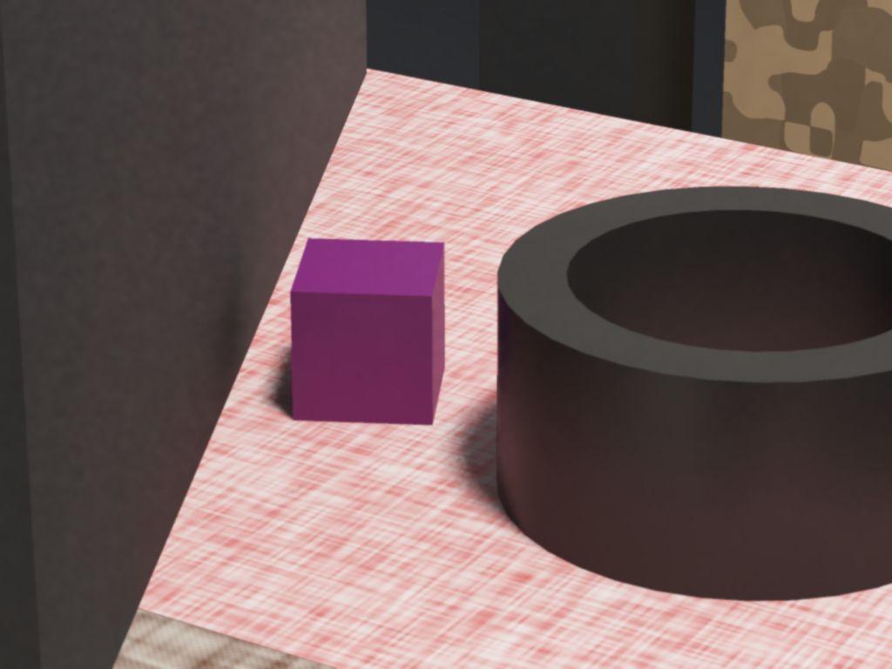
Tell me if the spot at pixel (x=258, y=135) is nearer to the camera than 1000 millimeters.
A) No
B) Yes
B
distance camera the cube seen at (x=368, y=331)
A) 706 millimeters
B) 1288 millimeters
A
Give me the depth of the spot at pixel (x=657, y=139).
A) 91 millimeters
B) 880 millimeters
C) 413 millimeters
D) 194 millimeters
B
